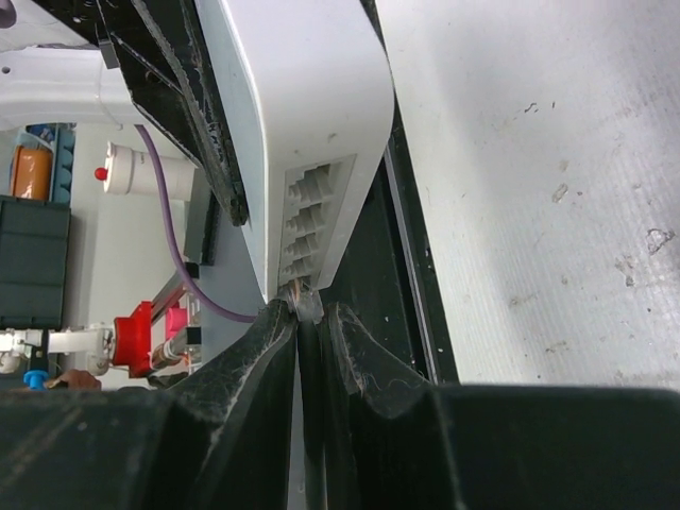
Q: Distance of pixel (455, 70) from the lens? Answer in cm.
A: 35.8 cm
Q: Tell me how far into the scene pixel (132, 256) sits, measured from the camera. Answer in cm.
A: 227.1 cm
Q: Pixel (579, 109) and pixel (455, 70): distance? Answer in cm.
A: 11.4 cm
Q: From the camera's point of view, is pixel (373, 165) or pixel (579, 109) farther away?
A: pixel (579, 109)
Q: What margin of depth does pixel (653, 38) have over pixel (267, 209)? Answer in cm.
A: 15.6 cm
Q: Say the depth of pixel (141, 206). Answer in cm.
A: 238.2 cm
